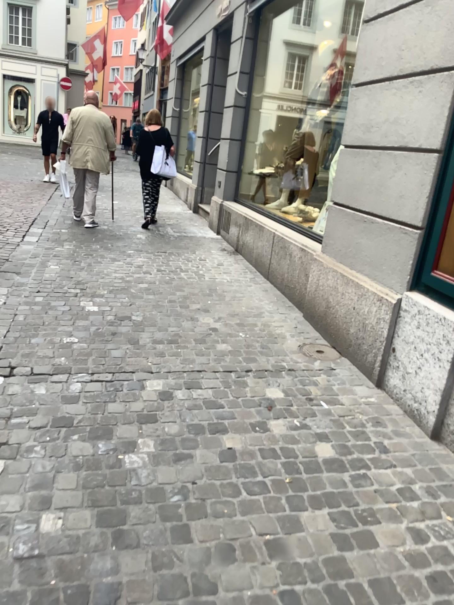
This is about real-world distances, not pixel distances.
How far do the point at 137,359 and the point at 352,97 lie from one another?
2296 mm

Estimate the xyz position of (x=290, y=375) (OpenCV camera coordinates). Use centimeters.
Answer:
(39, 48, 303)

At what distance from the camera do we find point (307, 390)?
9.39 ft

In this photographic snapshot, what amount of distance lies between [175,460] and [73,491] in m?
0.43

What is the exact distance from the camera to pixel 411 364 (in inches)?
106

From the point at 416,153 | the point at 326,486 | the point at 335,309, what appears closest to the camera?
the point at 326,486

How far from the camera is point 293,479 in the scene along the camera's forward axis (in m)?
2.09

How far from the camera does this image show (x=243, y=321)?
12.6ft

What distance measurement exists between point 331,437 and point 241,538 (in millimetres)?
819

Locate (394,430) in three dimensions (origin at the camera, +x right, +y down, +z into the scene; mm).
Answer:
(852, 678, 2531)

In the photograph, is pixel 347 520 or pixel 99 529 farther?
pixel 347 520

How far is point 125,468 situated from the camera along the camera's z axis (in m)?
2.05

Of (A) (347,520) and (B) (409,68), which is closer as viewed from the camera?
(A) (347,520)

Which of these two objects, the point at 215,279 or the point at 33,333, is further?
the point at 215,279

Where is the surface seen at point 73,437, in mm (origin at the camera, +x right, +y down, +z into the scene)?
(-674, 624, 2211)

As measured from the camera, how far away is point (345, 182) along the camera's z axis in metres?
3.56

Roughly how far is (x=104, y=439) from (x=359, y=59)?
2.95 meters

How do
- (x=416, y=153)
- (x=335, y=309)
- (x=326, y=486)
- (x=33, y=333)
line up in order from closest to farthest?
(x=326, y=486), (x=416, y=153), (x=33, y=333), (x=335, y=309)

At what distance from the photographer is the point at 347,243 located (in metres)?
3.50

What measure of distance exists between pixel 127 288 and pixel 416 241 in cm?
243

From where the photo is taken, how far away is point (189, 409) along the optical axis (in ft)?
8.37

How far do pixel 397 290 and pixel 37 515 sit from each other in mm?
2137

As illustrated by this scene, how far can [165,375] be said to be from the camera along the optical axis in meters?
2.87
